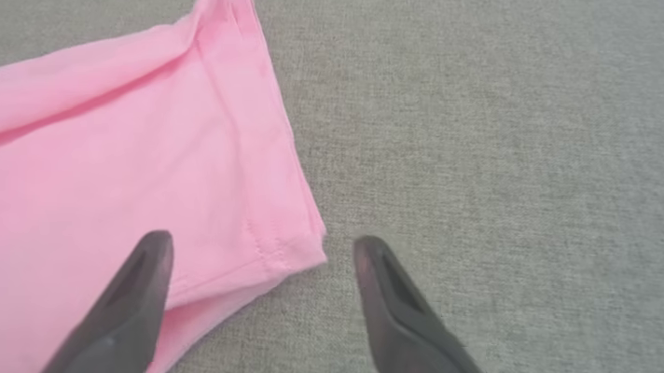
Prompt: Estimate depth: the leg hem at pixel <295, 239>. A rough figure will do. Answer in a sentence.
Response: The depth of the leg hem at pixel <295, 239> is 0.16 meters.

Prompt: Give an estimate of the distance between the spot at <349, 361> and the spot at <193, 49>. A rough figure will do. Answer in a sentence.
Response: Measured point to point, the spot at <349, 361> and the spot at <193, 49> are 0.15 meters apart.

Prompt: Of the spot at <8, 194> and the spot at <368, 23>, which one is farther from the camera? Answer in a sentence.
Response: When the spot at <368, 23> and the spot at <8, 194> are compared by camera distance, the farther is the spot at <368, 23>.

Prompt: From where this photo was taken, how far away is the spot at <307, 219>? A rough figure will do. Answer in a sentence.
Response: Along the camera's viewing axis, the spot at <307, 219> is 0.16 meters out.

